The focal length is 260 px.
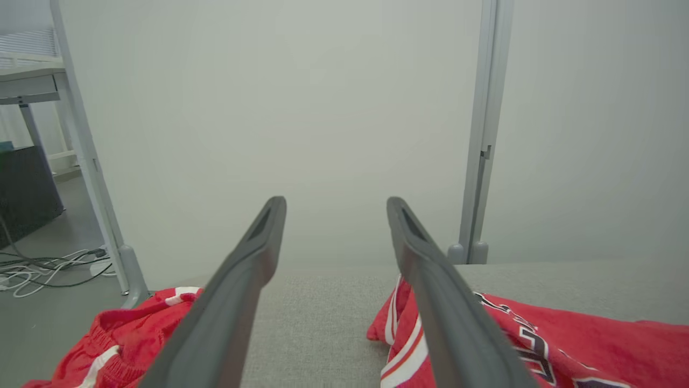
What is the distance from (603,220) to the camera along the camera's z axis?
66.3cm

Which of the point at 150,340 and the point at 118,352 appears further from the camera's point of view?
the point at 150,340

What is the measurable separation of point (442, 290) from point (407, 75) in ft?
1.92

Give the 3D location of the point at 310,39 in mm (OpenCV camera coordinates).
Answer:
(-72, -318, 560)

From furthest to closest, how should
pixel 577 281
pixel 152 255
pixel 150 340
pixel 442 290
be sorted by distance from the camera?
pixel 152 255, pixel 577 281, pixel 150 340, pixel 442 290

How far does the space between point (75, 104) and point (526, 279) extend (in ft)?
3.37

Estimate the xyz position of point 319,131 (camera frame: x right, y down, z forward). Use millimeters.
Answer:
(-58, -132, 618)

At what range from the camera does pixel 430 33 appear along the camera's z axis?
545 mm

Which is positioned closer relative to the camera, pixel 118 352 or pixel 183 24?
pixel 118 352

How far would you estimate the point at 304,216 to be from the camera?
0.69 meters

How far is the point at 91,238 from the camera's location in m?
1.26

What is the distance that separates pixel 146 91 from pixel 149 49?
0.09 metres

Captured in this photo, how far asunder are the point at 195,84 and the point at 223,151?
0.532 ft

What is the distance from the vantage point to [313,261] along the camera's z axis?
728 millimetres

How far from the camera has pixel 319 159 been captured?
2.097 ft

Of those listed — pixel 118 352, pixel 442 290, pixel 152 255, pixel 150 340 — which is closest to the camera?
pixel 442 290

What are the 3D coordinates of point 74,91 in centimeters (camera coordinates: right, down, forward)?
(-66.4, -23.6, 61.4)

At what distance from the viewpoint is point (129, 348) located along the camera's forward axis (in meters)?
0.25

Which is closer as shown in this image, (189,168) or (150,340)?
(150,340)

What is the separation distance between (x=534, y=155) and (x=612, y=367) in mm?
527

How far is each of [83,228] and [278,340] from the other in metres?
1.72

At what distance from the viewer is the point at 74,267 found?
3.394 feet

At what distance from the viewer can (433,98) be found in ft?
1.92
